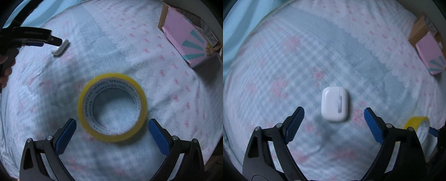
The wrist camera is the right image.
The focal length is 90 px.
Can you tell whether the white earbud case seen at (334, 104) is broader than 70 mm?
nope
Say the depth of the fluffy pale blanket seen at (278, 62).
151 mm
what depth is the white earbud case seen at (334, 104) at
125 mm
